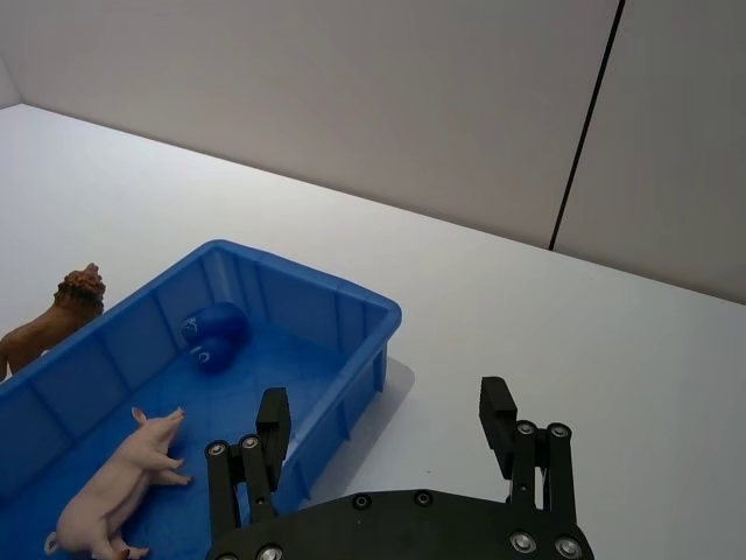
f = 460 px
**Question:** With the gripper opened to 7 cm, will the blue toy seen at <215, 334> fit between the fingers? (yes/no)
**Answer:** yes

